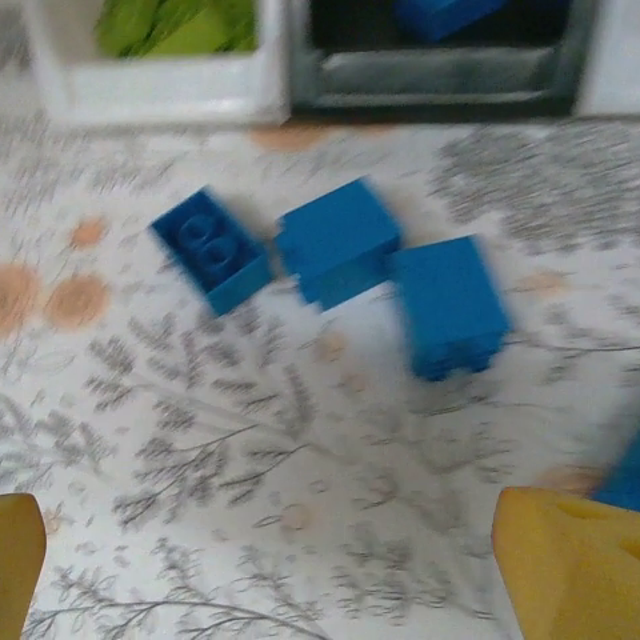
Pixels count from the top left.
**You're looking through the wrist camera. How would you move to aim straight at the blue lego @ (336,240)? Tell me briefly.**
I'd say 28 mm to the right and 15 mm up.

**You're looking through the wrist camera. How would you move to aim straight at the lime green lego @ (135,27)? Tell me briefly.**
I'd say 64 mm to the left and 96 mm up.

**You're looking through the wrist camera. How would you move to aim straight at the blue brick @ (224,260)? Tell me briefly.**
I'd say 16 mm to the left and 0 mm up.

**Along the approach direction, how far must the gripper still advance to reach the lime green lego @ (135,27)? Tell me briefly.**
Close to 233 mm.

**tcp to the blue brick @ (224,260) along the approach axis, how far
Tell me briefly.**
143 mm more.

